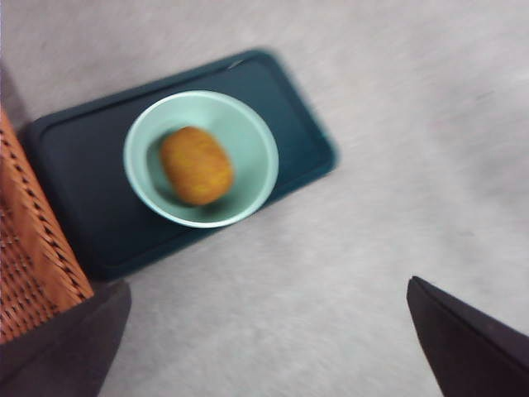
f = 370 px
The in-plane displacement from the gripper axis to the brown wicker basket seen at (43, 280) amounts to 178 mm to the left and 91 mm down.
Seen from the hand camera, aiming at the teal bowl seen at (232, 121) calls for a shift up.
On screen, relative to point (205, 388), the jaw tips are higher.
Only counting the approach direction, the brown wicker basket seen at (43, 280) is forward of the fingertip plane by 147 mm.
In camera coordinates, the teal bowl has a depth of 352 mm.
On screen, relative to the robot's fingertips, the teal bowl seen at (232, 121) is higher.
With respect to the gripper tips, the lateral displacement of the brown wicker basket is 178 mm to the left.
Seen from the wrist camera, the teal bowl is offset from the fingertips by 37 mm to the left.
